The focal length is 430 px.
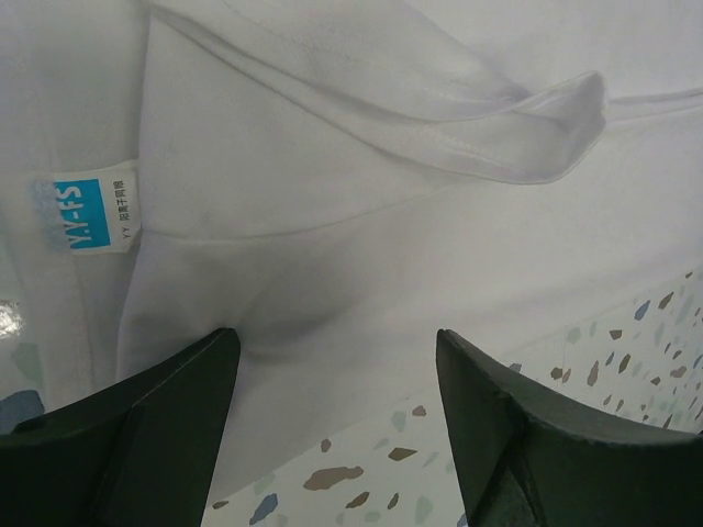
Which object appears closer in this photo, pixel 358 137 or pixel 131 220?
pixel 131 220

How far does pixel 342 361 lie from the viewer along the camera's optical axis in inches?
7.10

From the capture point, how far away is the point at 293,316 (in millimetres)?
162

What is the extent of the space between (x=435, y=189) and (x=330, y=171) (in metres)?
0.05

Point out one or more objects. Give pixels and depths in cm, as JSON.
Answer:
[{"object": "white t-shirt", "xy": [363, 198], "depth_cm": 16.1}, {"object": "blue size label", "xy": [93, 209], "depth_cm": 11.9}]

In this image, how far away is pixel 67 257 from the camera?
0.12 meters

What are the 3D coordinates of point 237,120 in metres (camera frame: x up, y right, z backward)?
(0.045, -0.037, -0.131)

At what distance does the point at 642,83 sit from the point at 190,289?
0.809 ft

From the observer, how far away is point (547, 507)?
6.6cm

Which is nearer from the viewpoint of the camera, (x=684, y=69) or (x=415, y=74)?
(x=415, y=74)

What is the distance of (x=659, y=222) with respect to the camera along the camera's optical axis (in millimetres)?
280

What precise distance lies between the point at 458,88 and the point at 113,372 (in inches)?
6.28

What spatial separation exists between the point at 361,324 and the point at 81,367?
100mm

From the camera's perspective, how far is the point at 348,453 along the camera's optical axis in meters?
0.20

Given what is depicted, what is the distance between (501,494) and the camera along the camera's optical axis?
8.5 centimetres

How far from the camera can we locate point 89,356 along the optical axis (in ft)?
0.43

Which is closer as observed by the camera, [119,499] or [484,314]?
[119,499]

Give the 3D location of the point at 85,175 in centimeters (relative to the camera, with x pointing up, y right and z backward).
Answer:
(2.5, -7.5, -11.6)
